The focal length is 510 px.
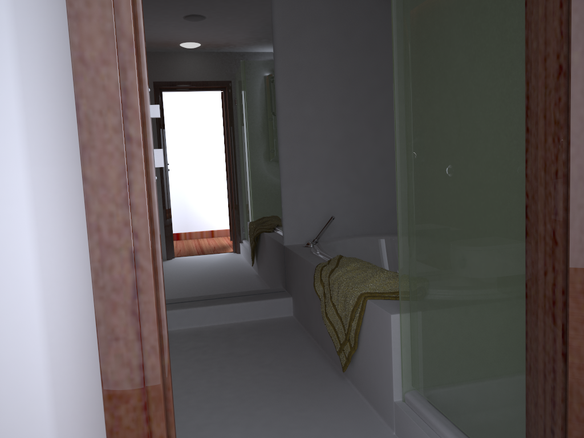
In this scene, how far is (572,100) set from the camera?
2.70ft

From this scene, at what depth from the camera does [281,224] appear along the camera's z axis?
349 centimetres

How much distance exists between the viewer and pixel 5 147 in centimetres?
69

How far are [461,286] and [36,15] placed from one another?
4.05 ft

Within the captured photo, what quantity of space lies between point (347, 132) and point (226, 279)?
1325 millimetres

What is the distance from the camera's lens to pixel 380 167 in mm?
3645

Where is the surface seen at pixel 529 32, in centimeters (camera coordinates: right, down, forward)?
(46, -36, 98)

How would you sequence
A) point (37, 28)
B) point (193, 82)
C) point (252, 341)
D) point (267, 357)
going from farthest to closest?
1. point (193, 82)
2. point (252, 341)
3. point (267, 357)
4. point (37, 28)

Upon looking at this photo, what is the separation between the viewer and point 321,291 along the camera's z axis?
2.51m

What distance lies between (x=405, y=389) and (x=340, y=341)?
50 cm

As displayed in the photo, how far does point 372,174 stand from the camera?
11.9 ft

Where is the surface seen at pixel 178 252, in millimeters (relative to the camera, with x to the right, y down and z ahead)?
(-749, 221, 3344)

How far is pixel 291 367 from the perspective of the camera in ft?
8.29

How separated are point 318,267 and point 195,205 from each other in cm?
108

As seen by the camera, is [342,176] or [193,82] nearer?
[193,82]

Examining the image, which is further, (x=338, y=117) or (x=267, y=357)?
(x=338, y=117)

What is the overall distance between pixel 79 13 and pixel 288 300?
2.87 meters

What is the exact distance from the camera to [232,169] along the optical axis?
11.1ft

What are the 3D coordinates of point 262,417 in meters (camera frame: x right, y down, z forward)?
(-0.12, 0.80, 2.04)

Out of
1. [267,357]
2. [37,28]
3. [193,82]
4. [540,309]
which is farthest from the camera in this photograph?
[193,82]

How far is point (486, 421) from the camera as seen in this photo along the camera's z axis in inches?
54.7

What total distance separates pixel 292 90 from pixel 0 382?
2977 millimetres

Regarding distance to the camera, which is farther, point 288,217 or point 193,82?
point 288,217
